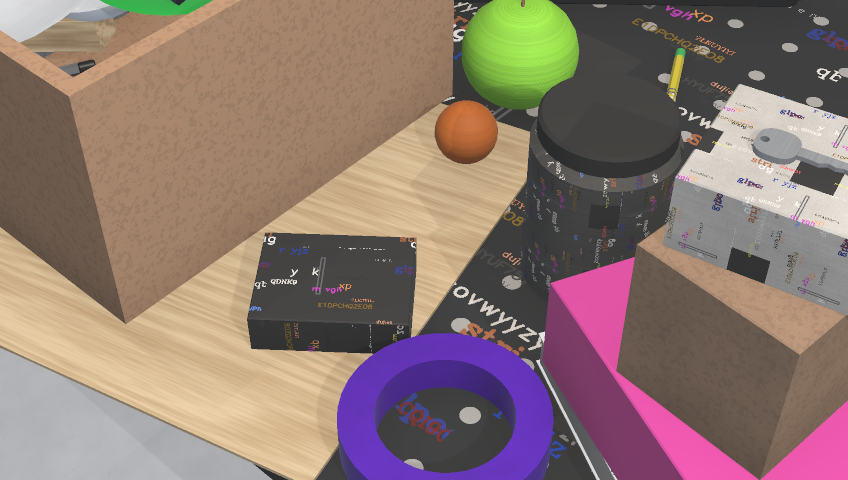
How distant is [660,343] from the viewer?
56.4 centimetres

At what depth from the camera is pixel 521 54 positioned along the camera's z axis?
840 millimetres

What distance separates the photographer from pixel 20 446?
149.3cm

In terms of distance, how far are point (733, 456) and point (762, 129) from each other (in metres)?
0.148

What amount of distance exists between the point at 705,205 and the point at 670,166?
6.82 inches

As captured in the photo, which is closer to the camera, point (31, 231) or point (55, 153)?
point (55, 153)

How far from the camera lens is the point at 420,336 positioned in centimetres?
70.2

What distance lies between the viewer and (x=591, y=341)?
61.7 centimetres

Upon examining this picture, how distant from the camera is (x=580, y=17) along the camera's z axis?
3.212ft

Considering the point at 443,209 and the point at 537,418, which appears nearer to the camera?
the point at 537,418

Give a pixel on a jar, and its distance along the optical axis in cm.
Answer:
[597,174], 66.9 cm

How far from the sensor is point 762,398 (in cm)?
52.7

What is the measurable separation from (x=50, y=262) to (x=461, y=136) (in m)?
0.274

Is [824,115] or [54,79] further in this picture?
[54,79]

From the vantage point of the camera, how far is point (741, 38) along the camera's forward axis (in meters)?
0.958

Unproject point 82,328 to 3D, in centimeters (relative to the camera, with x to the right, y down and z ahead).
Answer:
(-20.3, 5.3, 73.9)

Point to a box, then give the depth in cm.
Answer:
(332, 293), 72.2 cm

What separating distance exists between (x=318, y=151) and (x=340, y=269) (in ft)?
0.350

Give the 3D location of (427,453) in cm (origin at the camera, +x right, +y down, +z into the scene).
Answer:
(0.2, 11.6, 67.6)
